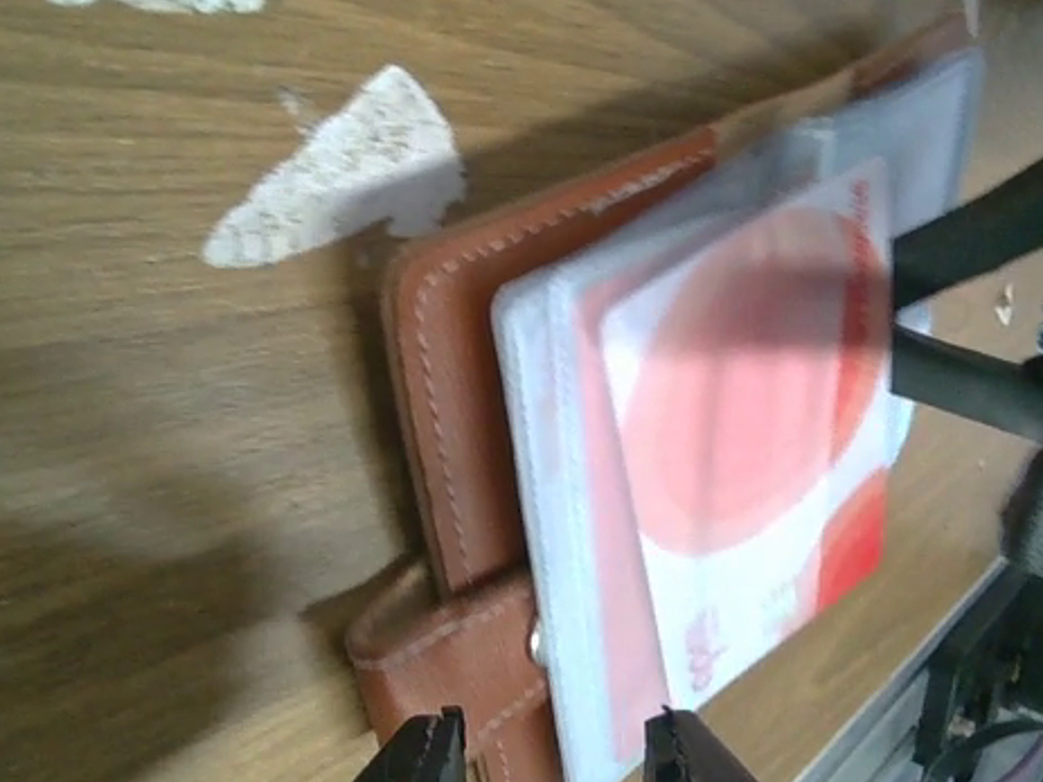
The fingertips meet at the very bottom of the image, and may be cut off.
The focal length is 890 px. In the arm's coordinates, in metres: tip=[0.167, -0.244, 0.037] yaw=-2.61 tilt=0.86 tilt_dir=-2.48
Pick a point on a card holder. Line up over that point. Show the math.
Card holder: pixel (447, 634)
Spot straight below the gripper: (413, 687)
Offset right in the picture ≈ 0.006 m
Offset up in the picture ≈ 0.006 m
Picture right, in the arm's axes = (cos(yaw), sin(yaw)) = (cos(-2.61), sin(-2.61)) = (-0.862, -0.507)
Picture up, in the arm's axes = (-sin(yaw), cos(yaw)) = (0.507, -0.862)
Move = offset right × picture right + offset up × picture up = 0.006 × (-0.862, -0.507) + 0.006 × (0.507, -0.862) = (-0.002, -0.008) m
Target = tip + move = (0.167, -0.244) + (-0.002, -0.008) = (0.165, -0.252) m
Distance to move = √((-0.002)² + (-0.008)²) = 0.008 m
Lined up before moving (within 0.02 m)? 0.008 < 0.02, so yes
